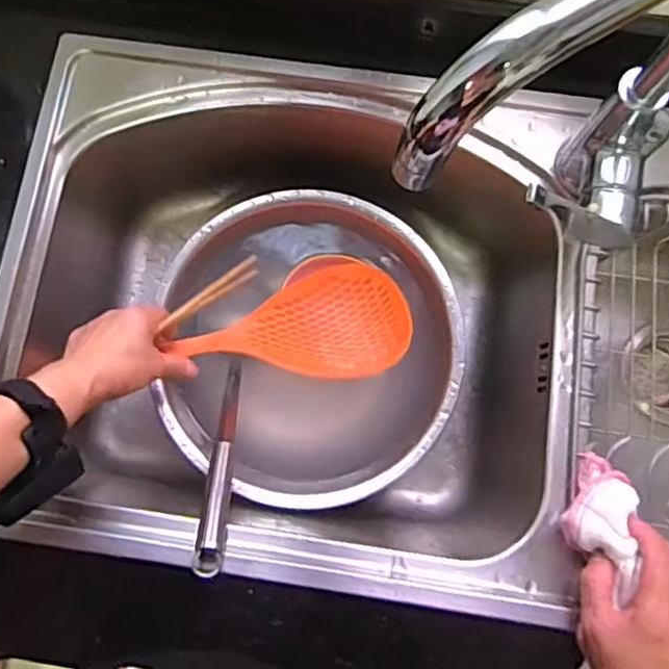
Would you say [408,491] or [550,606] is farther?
[408,491]

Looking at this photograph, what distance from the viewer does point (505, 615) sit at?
53.9 cm

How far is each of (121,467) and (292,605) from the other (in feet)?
0.901

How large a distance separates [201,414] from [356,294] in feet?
0.672

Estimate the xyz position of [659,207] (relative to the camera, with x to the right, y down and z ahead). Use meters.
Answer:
(0.288, -0.116, 0.609)

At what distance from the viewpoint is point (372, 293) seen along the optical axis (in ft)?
2.359

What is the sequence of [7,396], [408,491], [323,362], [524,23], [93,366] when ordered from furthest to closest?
1. [408,491]
2. [323,362]
3. [93,366]
4. [7,396]
5. [524,23]

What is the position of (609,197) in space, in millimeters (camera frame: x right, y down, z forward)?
(211, -109, 525)

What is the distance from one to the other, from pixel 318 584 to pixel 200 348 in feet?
0.823

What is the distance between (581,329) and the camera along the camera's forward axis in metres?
0.589

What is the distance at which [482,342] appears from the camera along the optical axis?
755 millimetres

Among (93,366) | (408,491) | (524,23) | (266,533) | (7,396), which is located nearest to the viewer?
(524,23)

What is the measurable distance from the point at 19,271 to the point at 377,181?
419 mm

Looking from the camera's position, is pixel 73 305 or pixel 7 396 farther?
pixel 73 305

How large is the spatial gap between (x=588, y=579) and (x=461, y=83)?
0.410 meters

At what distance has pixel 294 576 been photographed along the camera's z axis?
544mm

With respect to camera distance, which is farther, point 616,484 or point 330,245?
point 330,245

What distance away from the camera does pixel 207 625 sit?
543 millimetres

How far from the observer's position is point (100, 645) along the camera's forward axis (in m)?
0.533

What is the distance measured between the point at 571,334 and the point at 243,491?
32.5cm

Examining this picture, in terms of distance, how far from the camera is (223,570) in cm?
53.4

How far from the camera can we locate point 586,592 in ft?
1.726

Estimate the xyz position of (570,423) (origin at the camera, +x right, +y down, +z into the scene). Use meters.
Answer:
(0.193, 0.070, 0.577)
